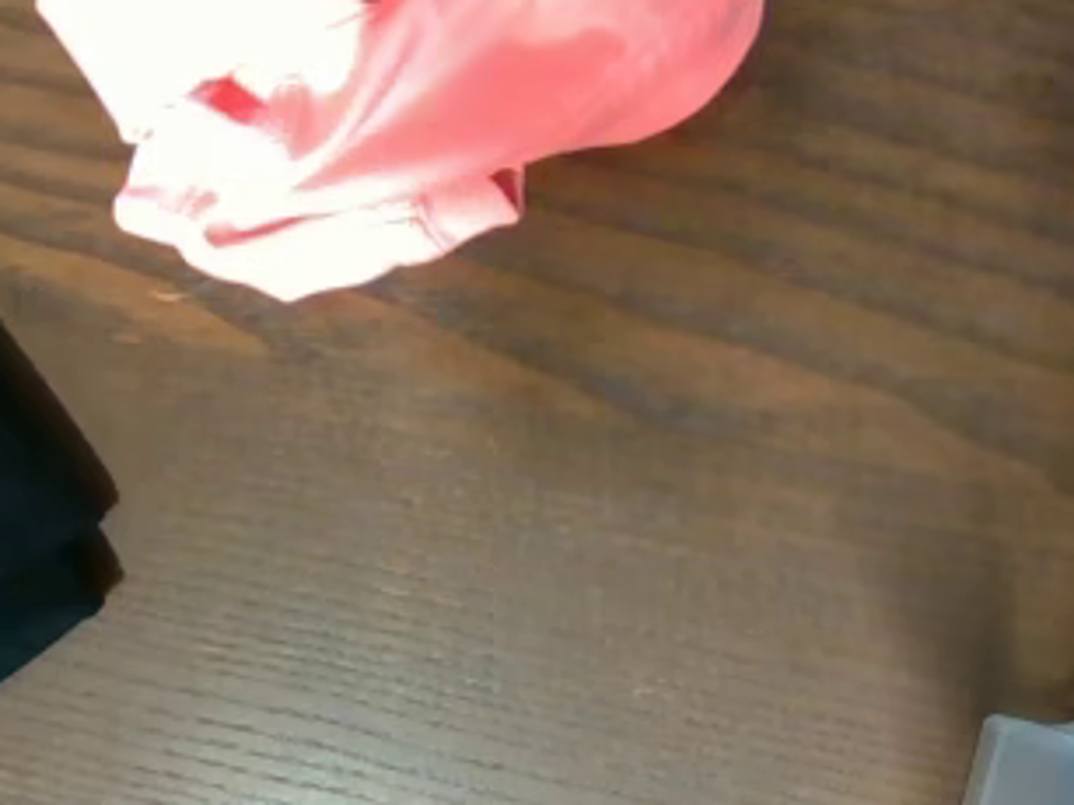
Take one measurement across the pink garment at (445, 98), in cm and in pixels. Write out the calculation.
Actual size ≈ 11.6 cm
Edges: (99, 98), (708, 98)
Size in the image = 708 − 99 = 609 px
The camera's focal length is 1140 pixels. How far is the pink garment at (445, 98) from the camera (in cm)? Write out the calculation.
Depth = focal length × actual size ÷ size in the image = 1140 × 11.6 ÷ 609 = 21.7 cm
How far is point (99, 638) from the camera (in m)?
0.247
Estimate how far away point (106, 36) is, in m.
0.215
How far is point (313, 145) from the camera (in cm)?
20.6
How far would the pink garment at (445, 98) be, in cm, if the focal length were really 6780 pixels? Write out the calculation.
Depth = focal length × actual size ÷ size in the image = 6780 × 11.6 ÷ 609 = 129.1 cm
